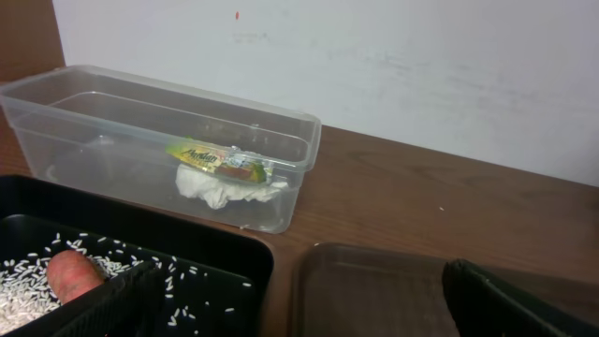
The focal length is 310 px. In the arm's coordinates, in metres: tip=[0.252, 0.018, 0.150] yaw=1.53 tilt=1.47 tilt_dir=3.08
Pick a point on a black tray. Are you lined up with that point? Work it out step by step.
Black tray: at (187, 239)
Spot straight below the gripper: below the image
Error right in the image ~ -0.076 m
Error up in the image ~ 0.134 m
Image right, in the arm's axes = (cos(yaw), sin(yaw)) = (cos(1.53), sin(1.53)) = (0.041, 0.999)
Image up, in the arm's axes = (-sin(yaw), cos(yaw)) = (-0.999, 0.041)
Move = error right * image right + error up * image up = -0.076 * (0.041, 0.999) + 0.134 * (-0.999, 0.041) = (-0.137, -0.070) m
New position = tip + move = (0.252, 0.018) + (-0.137, -0.070) = (0.115, -0.052) m
Length of the move = sqrt((-0.137)**2 + (-0.070)**2) = 0.154 m
Lined up (within 0.02 m)? 0.154 >= 0.02, so no
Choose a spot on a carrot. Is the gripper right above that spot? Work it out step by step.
Carrot: at (72, 273)
Spot straight below the gripper: below the image
Error right in the image ~ -0.140 m
Error up in the image ~ 0.080 m
Image right, in the arm's axes = (cos(yaw), sin(yaw)) = (cos(1.53), sin(1.53)) = (0.041, 0.999)
Image up, in the arm's axes = (-sin(yaw), cos(yaw)) = (-0.999, 0.041)
Move = error right * image right + error up * image up = -0.140 * (0.041, 0.999) + 0.080 * (-0.999, 0.041) = (-0.086, -0.137) m
New position = tip + move = (0.252, 0.018) + (-0.086, -0.137) = (0.166, -0.119) m
Length of the move = sqrt((-0.086)**2 + (-0.137)**2) = 0.162 m
Lined up (within 0.02 m)? 0.162 >= 0.02, so no
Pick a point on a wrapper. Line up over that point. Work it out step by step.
Wrapper: at (224, 173)
Spot straight below the gripper: below the image
Error right in the image ~ -0.056 m
Error up in the image ~ 0.180 m
Image right, in the arm's axes = (cos(yaw), sin(yaw)) = (cos(1.53), sin(1.53)) = (0.041, 0.999)
Image up, in the arm's axes = (-sin(yaw), cos(yaw)) = (-0.999, 0.041)
Move = error right * image right + error up * image up = -0.056 * (0.041, 0.999) + 0.180 * (-0.999, 0.041) = (-0.182, -0.049) m
New position = tip + move = (0.252, 0.018) + (-0.182, -0.049) = (0.070, -0.031) m
Length of the move = sqrt((-0.182)**2 + (-0.049)**2) = 0.188 m
Lined up before the move (within 0.02 m)? 0.188 >= 0.02, so no
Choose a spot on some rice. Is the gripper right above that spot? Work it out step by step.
Rice: at (23, 291)
Spot straight below the gripper: below the image
Error right in the image ~ -0.179 m
Error up in the image ~ 0.080 m
Image right, in the arm's axes = (cos(yaw), sin(yaw)) = (cos(1.53), sin(1.53)) = (0.041, 0.999)
Image up, in the arm's axes = (-sin(yaw), cos(yaw)) = (-0.999, 0.041)
Move = error right * image right + error up * image up = -0.179 * (0.041, 0.999) + 0.080 * (-0.999, 0.041) = (-0.087, -0.176) m
New position = tip + move = (0.252, 0.018) + (-0.087, -0.176) = (0.165, -0.158) m
Length of the move = sqrt((-0.087)**2 + (-0.176)**2) = 0.196 m
Lined up (within 0.02 m)? 0.196 >= 0.02, so no
